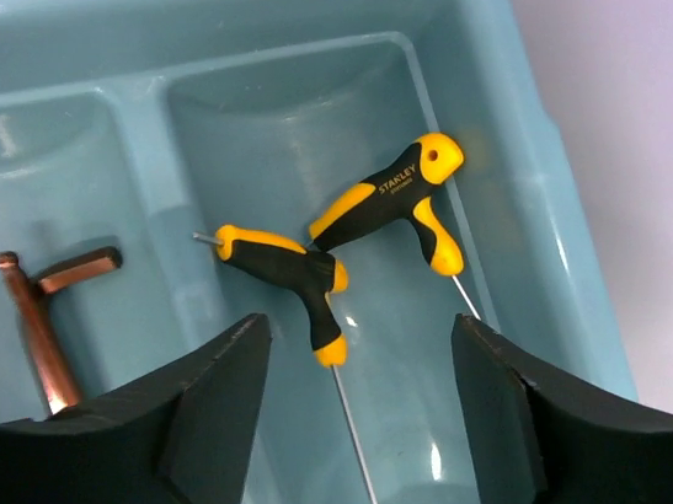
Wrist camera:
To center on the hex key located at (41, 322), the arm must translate left.
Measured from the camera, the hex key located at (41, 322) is 0.194m away.
